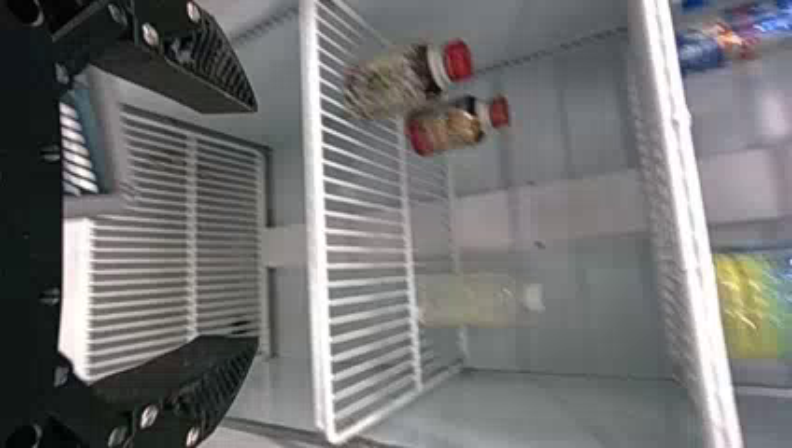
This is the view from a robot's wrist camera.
will need to grip the bottle @ (x=395, y=83), how wide is it
No need to be exact. Use a full sentence. A gripper closing on the bottle @ (x=395, y=83) needs an opening of about 6 centimetres.
I'd like the real length of the bottle @ (x=395, y=83), please. No need to be exact. Use a full sentence. The true length of the bottle @ (x=395, y=83), not its pixel size, is 13 centimetres.
